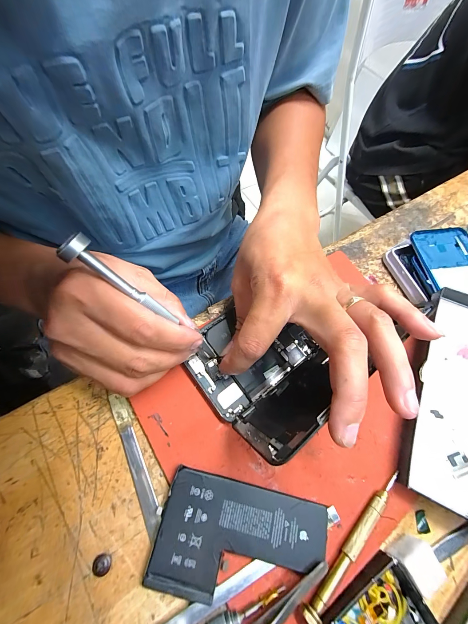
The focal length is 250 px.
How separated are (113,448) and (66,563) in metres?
0.064

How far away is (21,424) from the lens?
7.05 inches

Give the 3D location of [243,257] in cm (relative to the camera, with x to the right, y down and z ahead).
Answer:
(0.7, -4.2, 19.4)

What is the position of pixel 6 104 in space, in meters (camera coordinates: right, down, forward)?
(-0.134, -0.122, 0.147)

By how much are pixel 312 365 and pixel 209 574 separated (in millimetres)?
157

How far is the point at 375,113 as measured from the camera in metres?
0.623

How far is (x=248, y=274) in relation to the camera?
0.618 feet

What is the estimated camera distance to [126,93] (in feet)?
0.592

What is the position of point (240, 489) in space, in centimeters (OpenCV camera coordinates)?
(0.5, 12.1, 17.1)

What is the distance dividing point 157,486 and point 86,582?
5.9 cm

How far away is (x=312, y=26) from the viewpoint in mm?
239

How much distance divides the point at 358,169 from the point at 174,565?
0.881m

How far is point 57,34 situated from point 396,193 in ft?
2.492

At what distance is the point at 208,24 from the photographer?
0.591 feet

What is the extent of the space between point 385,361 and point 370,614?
16.5cm

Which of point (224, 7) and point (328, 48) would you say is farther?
point (328, 48)

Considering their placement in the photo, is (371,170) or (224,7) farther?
(371,170)

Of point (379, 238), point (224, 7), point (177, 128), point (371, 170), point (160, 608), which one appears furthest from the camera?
point (371, 170)

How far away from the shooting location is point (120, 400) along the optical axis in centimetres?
19.1

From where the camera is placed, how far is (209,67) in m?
0.201

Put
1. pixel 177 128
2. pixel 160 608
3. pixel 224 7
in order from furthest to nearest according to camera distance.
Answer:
pixel 177 128
pixel 224 7
pixel 160 608

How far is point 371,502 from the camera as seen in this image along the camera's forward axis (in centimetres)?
17.9

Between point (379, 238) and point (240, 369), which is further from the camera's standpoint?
point (379, 238)
